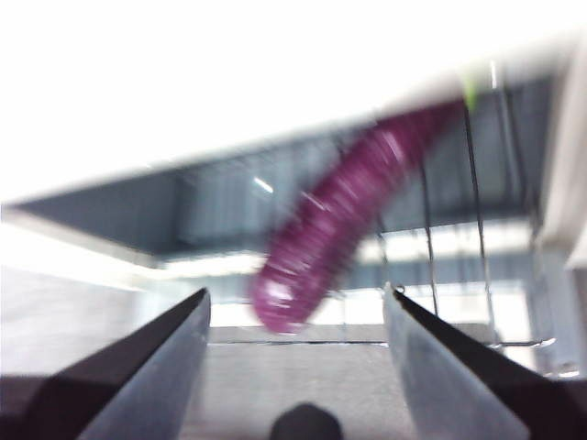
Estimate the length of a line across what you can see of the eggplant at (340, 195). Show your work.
True span ~ 3.2 cm
Edge pixels: (319, 180), (374, 220)
Span in the image = sqrt((374 - 319)**2 + (220 - 180)**2) = 68 px
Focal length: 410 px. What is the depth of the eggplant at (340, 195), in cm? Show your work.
Depth = focal length * true span / span in the image = 410 * 3.2 / 68 = 19.3 cm
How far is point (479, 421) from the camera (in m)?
0.080
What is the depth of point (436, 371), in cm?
9.7
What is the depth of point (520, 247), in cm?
21.5
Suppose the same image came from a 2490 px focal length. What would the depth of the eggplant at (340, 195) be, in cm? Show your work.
Depth = focal length * true span / span in the image = 2490 * 3.2 / 68 = 117.2 cm
